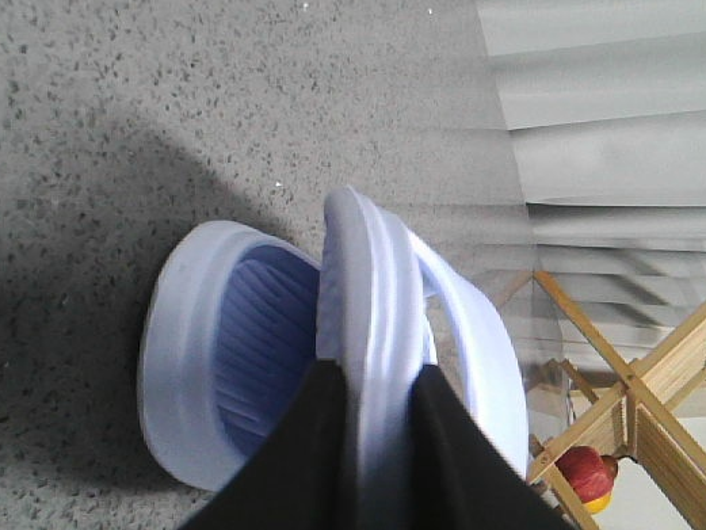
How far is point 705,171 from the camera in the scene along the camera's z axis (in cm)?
73.3

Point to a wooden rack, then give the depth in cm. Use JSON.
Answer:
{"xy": [648, 397], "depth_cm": 80.5}

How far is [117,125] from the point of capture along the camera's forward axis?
0.593 feet

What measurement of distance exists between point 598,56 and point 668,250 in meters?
0.434

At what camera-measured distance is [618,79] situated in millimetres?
624

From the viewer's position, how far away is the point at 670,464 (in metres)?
0.890

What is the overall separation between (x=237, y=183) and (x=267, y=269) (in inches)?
1.93

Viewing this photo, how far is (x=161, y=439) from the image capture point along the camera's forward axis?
18.0 cm

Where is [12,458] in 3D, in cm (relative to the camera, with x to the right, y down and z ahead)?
(-7.7, 4.3, 15.8)

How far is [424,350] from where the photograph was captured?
0.356 feet

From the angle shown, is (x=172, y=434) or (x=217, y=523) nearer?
(x=217, y=523)

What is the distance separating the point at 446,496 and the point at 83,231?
129 millimetres

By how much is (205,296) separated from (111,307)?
0.026m

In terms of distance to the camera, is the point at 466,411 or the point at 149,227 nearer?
the point at 466,411

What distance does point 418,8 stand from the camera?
0.406 metres

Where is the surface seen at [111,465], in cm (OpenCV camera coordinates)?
(-6.5, 5.4, 18.7)

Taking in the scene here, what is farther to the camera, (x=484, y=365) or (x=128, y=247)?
(x=128, y=247)

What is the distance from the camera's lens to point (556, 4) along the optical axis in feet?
1.827
